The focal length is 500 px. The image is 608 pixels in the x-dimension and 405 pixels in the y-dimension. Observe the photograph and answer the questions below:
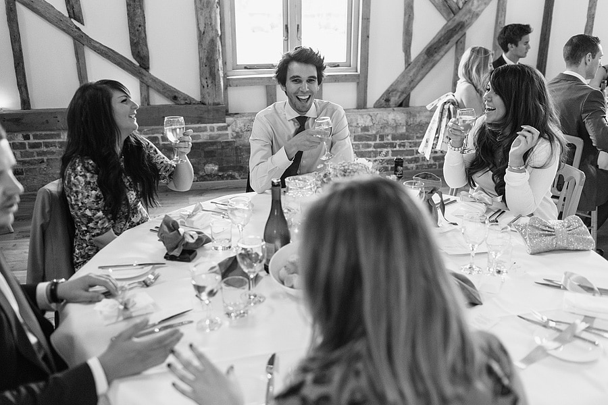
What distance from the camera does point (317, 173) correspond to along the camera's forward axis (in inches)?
87.0

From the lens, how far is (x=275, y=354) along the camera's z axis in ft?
4.00

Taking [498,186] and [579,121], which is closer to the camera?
[498,186]

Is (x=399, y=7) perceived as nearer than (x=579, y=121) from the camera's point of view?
No

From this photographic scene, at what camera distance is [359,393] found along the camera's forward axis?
0.80 m

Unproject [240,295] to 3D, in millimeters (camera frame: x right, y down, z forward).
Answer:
(-180, 262, 1417)

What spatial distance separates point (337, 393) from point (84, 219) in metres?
1.68

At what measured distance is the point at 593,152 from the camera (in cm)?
369

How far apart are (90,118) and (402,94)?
3.85 meters

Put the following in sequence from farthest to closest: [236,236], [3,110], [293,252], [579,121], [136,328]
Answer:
1. [3,110]
2. [579,121]
3. [236,236]
4. [293,252]
5. [136,328]

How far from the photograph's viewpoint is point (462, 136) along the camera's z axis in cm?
253

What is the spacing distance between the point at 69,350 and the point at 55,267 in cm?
82

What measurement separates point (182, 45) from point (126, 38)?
20.1 inches

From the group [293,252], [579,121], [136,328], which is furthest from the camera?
[579,121]

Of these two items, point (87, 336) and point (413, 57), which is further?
point (413, 57)

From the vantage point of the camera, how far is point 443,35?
5277 mm

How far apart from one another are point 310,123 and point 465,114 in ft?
3.11

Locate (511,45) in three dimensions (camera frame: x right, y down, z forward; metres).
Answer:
(2.05, -1.55, 4.95)

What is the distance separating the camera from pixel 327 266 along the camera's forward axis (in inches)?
32.1

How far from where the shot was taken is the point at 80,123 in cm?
221

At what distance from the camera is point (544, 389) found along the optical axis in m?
1.12

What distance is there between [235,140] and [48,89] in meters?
1.81

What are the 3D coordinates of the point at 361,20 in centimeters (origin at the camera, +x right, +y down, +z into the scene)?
(58, -184, 508)
